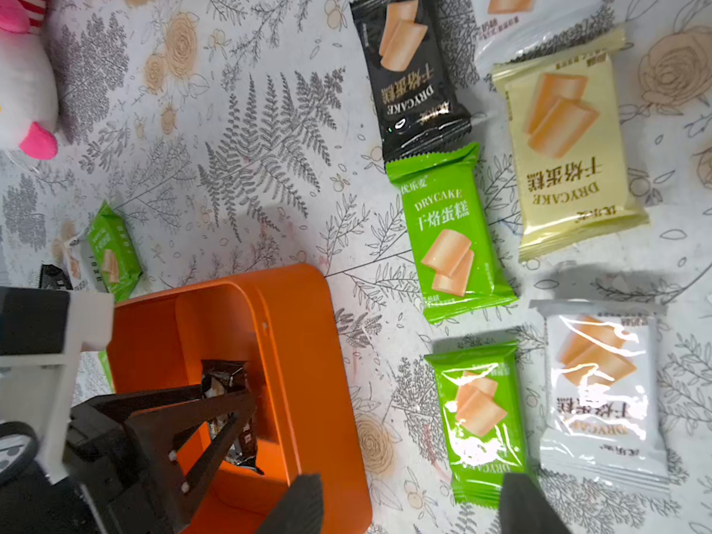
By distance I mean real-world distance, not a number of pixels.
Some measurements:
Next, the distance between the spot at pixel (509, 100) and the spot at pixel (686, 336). approx. 4.8 inches
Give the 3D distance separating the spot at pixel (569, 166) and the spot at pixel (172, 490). approx. 10.5 inches
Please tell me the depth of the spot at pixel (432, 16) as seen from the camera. approx. 7.3 inches
